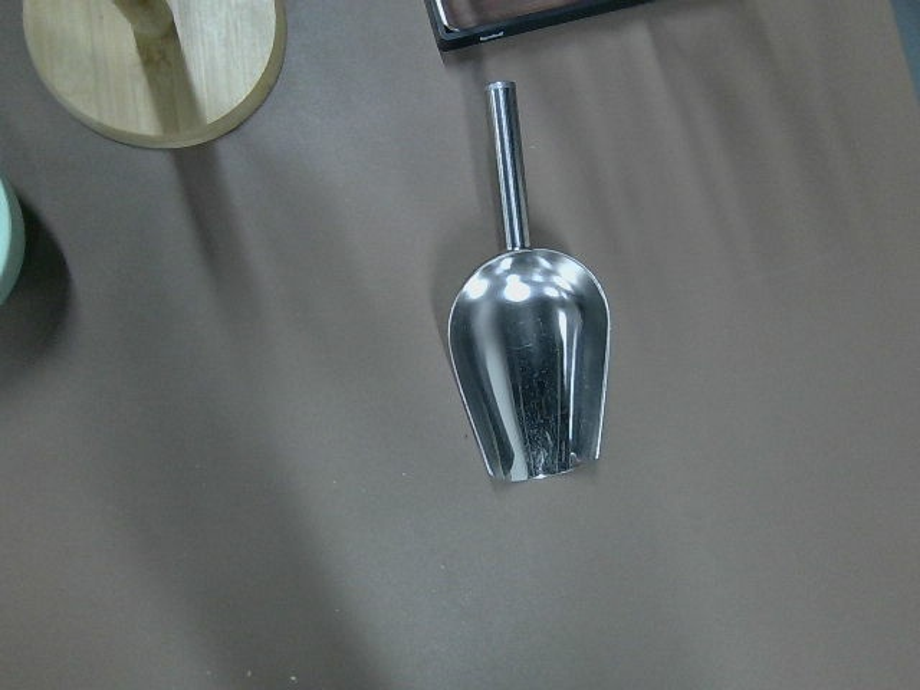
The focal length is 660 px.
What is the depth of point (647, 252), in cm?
43.7
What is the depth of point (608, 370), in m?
0.434
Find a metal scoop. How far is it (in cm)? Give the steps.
Position in the image: (528, 329)
Endpoints: (466, 281), (597, 281)
Size in the image = 597 - 466 = 131 px
Real size ~ 7.6 cm
Depth = focal length * real size / size in the image = 660 * 7.6 / 131 = 38.3 cm
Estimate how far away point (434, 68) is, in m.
0.422
